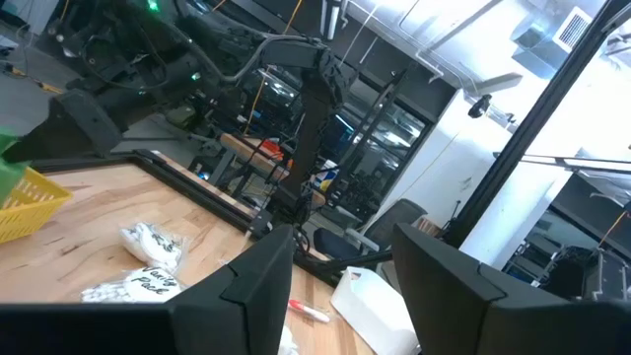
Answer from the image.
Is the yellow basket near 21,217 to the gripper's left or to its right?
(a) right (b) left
(b) left
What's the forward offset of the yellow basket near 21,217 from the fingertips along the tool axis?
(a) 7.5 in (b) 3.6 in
(a) 7.5 in
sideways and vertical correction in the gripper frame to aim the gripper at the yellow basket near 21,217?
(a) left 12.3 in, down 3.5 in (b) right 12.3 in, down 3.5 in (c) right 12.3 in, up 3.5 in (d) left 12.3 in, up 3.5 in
(a) left 12.3 in, down 3.5 in
